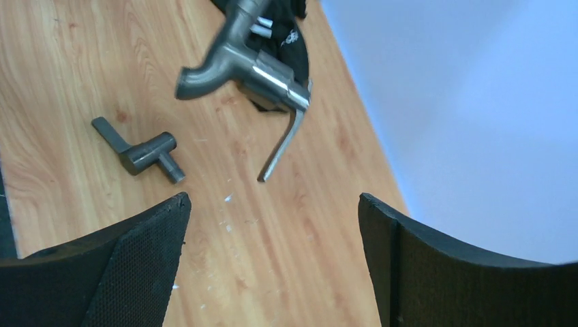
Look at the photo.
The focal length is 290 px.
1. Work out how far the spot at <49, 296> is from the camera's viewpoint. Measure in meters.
0.060 meters.
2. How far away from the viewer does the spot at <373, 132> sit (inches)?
29.8 inches.
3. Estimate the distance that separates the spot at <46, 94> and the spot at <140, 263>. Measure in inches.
12.9 inches.
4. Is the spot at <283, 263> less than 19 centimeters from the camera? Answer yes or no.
No.
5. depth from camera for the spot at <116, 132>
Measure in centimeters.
33.8 centimeters.
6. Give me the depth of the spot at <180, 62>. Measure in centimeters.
45.0 centimeters.
